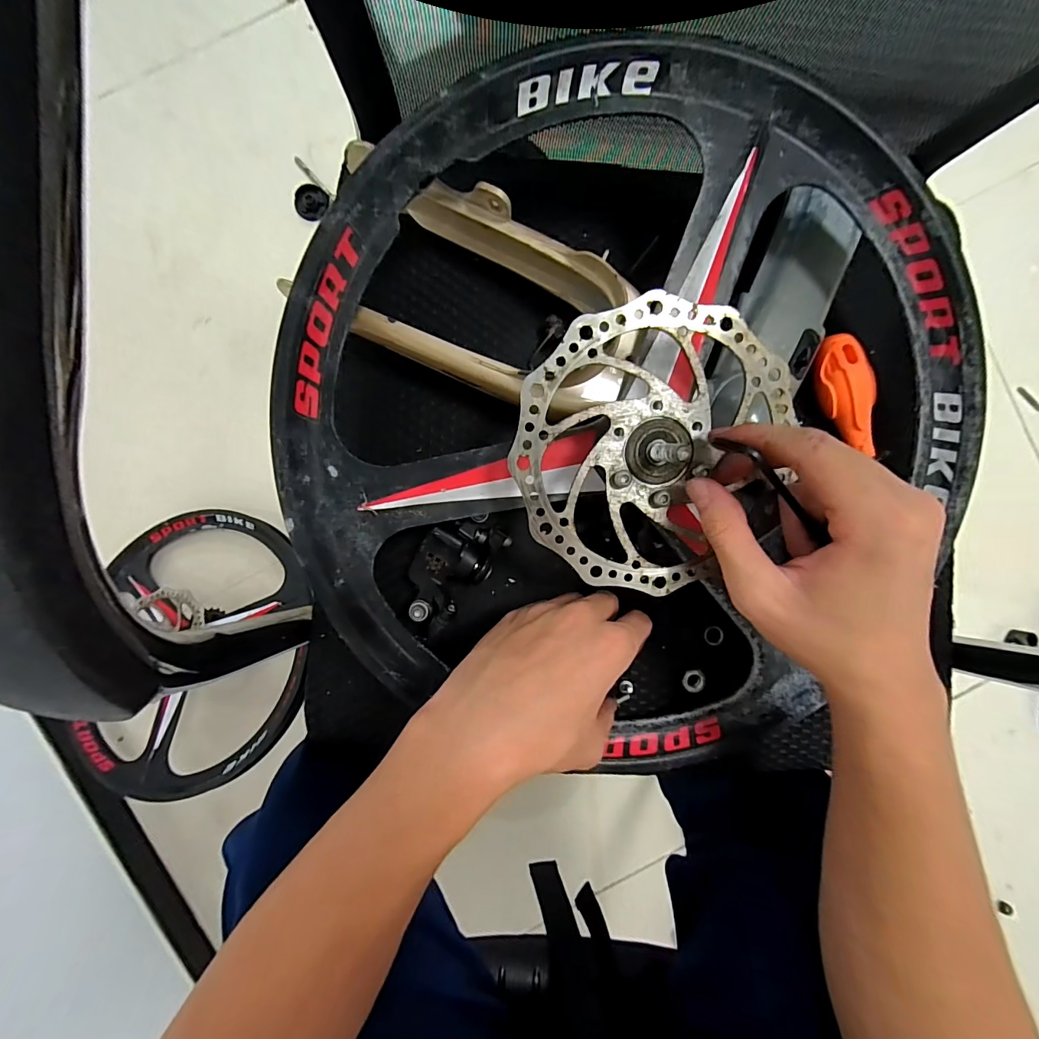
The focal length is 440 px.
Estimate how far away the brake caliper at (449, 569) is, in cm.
28.6
